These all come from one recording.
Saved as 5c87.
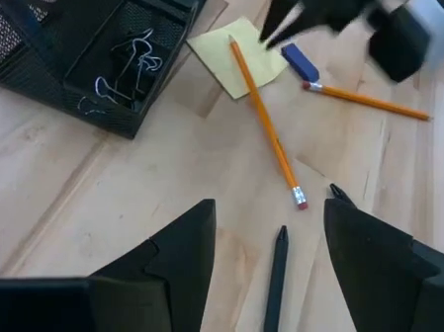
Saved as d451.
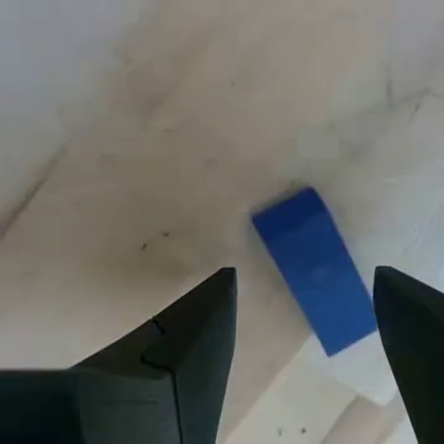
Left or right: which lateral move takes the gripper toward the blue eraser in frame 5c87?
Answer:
Right
